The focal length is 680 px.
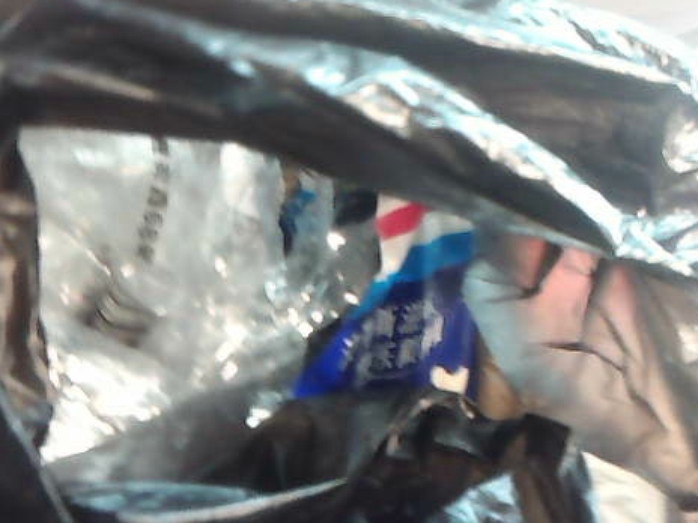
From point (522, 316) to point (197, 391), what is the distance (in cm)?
9.4

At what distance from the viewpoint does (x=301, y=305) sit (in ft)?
0.58

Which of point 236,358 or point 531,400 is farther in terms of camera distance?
point 531,400

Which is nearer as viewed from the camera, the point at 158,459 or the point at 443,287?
the point at 158,459

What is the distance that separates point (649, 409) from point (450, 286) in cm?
7.0

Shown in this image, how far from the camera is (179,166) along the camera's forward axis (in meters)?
0.16

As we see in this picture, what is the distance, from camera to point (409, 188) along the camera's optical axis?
11.1 centimetres

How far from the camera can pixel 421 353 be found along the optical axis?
0.712 feet

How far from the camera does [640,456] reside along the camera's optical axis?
175 millimetres

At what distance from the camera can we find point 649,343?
17.1 centimetres

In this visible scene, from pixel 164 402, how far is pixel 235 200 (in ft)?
0.17

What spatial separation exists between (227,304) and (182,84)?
0.08m

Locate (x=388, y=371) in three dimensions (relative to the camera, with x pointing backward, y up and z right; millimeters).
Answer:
(-207, -34, 12)

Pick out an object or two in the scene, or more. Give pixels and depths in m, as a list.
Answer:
- blue-and-white wrapper [397,337]: 0.207 m

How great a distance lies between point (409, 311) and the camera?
0.688ft

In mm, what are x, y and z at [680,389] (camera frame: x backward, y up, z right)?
(-165, -32, 82)

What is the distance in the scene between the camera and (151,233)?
0.516ft

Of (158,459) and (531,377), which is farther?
(531,377)
